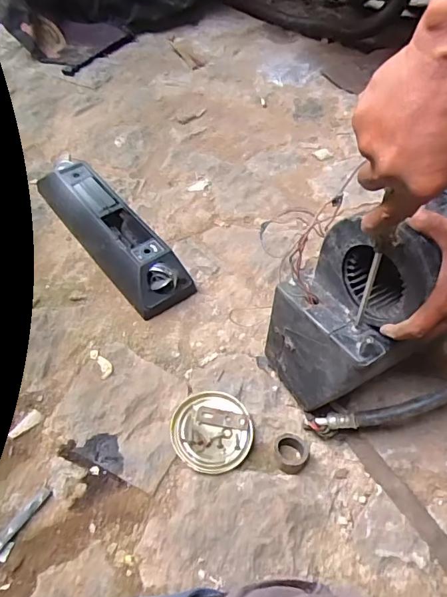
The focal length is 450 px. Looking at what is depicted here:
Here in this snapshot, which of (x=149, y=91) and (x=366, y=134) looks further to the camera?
(x=149, y=91)

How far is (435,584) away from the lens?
0.493m

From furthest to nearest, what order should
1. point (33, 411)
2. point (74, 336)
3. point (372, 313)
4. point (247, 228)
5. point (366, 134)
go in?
point (247, 228) > point (74, 336) > point (33, 411) > point (372, 313) > point (366, 134)

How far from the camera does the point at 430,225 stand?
0.413m

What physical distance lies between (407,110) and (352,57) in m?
1.298

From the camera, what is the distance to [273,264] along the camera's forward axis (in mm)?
775

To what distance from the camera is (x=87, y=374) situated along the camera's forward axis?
627 millimetres

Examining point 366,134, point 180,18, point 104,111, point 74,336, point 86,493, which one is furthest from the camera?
point 180,18

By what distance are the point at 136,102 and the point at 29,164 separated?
35.4 centimetres

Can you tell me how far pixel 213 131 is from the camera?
107.7cm

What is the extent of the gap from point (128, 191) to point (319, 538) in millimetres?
697

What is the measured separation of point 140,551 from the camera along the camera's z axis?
500 mm

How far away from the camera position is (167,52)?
131.7cm

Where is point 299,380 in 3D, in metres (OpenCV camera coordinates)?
(0.097, 0.105, 0.577)

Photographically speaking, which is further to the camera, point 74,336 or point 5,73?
point 5,73

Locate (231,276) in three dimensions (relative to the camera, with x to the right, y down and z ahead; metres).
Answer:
(0.014, -0.038, 0.784)

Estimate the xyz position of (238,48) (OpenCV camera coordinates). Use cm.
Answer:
(4.6, -76.1, 137.9)

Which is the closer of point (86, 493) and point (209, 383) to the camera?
point (86, 493)

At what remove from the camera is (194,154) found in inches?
39.93

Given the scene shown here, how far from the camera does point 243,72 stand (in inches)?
51.08

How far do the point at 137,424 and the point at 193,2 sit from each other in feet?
4.411

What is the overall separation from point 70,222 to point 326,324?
0.521 meters

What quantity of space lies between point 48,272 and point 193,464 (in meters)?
0.407
